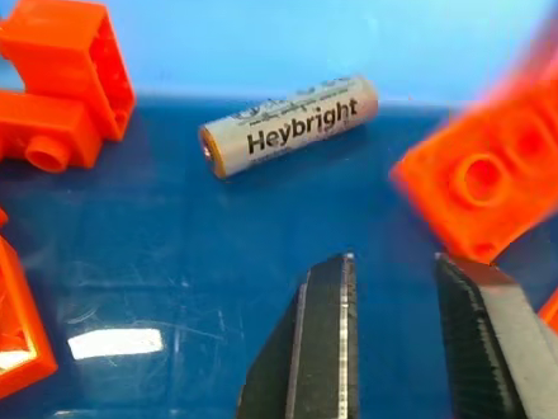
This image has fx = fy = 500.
Tell me the distance between the camera and the spot at [381, 103]. Report lengths in millimetres.
Relative to the camera, the spot at [381, 103] sits at a depth of 162 mm.
Say which is more distant from the camera: the spot at [65, 248] or the spot at [337, 266].
As for the spot at [65, 248] and the spot at [337, 266], the farther away is the spot at [65, 248].
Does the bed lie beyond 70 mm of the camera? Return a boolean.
I don't see any bed in this image.
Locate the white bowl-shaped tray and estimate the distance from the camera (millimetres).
No white bowl-shaped tray in view, so I can't say.
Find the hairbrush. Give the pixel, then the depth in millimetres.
I'd need a view that shows the hairbrush, and this one doesn't.
